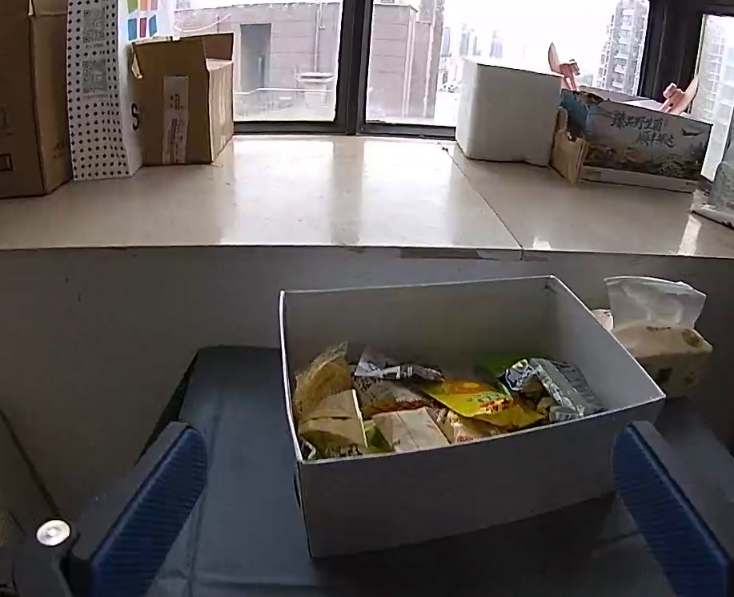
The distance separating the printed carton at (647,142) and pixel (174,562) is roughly 38 inches.
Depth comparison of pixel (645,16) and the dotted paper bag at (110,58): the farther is pixel (645,16).
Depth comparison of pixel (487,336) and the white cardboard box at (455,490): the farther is pixel (487,336).
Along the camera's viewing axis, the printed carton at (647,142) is 31 inches out.
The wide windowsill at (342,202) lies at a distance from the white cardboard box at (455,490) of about 16 inches.
